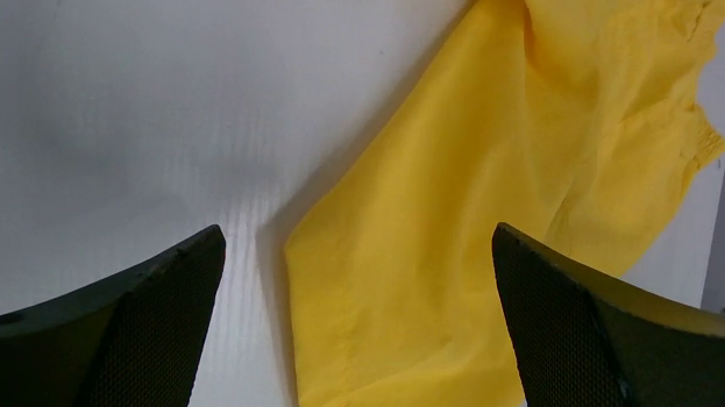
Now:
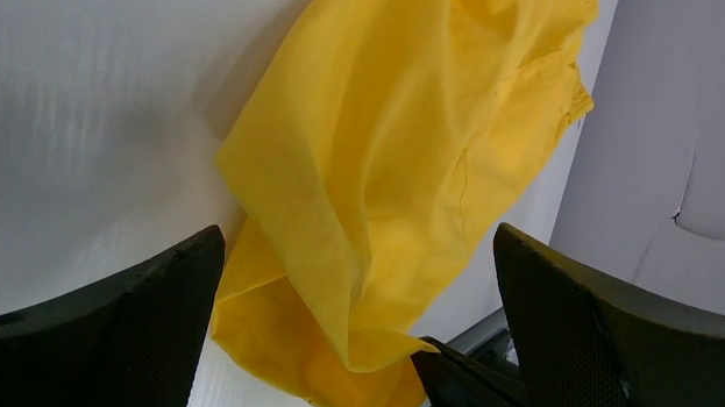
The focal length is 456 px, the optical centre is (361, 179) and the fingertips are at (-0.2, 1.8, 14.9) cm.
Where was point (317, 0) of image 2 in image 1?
[399, 105]
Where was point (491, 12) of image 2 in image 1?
[571, 83]
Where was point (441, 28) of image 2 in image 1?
[519, 108]
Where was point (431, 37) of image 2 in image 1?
[508, 119]
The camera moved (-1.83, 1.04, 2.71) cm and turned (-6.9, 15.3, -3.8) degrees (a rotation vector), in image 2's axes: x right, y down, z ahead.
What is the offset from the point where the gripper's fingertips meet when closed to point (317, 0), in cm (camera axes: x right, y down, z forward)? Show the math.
Match in image 1: (399, 105)
Lens distortion: small
Without the rotation = (399, 105) rotated by (6.9, -15.3, 3.8) degrees = (282, 44)
Parallax in y = 44 − 0 = 44 px
Pixels from centre = 44 − 179 = -135 px
Depth = (focal length × move down − pixels from centre × move ahead) ÷ parallax = (456 × 1.04 − (-135) × 2.71) ÷ 44 = (474.24 − (-365.85)) ÷ 44 = 840.09 ÷ 44 = 19.1 cm
Right of the camera = (x − centre x) × depth ÷ focal length = (317 − 361) × 19.1 ÷ 456 = -1.8 cm
Down from the camera = (y − centre y) × depth ÷ focal length = (0 − 179) × 19.1 ÷ 456 = -7.5 cm
Offset = (right, down, depth) − fingertips = (-1.8, -7.5, 19.1) − (-0.2, 1.8, 14.9) = (-1.6, -9.3, 4.2) cm
Between the fingers? no
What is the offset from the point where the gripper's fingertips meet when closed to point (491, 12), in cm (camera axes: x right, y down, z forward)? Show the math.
Match in image 1: (571, 83)
Lens distortion: small
Without the rotation = (571, 83) rotated by (6.9, -15.3, 3.8) degrees = (448, 44)
Parallax in x = 448 − 491 = -43 px
Pixels from centre = 448 − 361 = 87 px
Depth = (focal length × move right − pixels from centre × move ahead) ÷ parallax = (456 × (-1.83) − 87 × 2.71) ÷ (-43) = (-834.48 − 235.77) ÷ (-43) = -1070.25 ÷ (-43) = 24.9 cm
Right of the camera = (x − centre x) × depth ÷ focal length = (491 − 361) × 24.9 ÷ 456 = 7.1 cm
Down from the camera = (y − centre y) × depth ÷ focal length = (12 − 179) × 24.9 ÷ 456 = -9.1 cm
Offset = (right, down, depth) − fingertips = (7.1, -9.1, 24.9) − (-0.2, 1.8, 14.9) = (7.3, -10.9, 10.0) cm
Between the fingers? no
